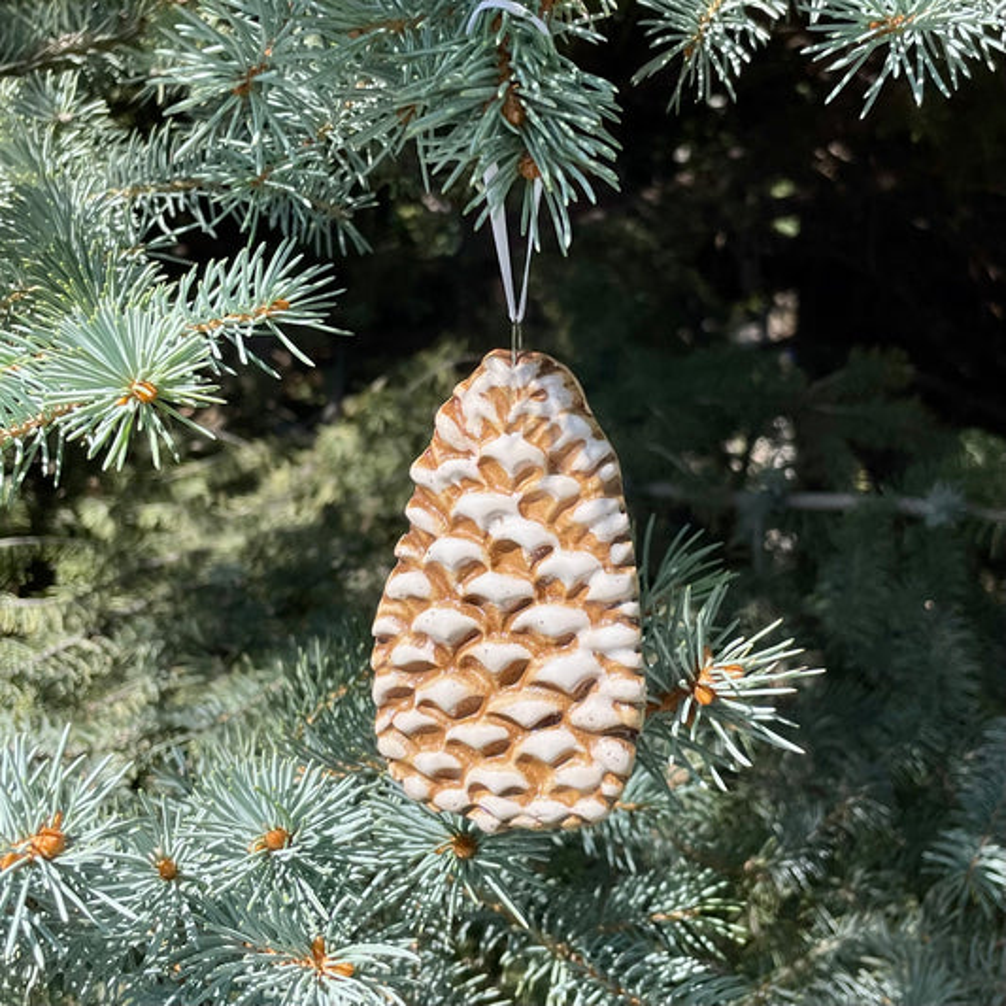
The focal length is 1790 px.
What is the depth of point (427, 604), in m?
0.40
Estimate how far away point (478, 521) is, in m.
0.40
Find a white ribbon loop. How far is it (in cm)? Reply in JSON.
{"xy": [504, 248], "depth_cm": 39.2}
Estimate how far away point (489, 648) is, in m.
0.40
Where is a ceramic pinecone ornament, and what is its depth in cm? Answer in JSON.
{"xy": [512, 610], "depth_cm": 39.6}
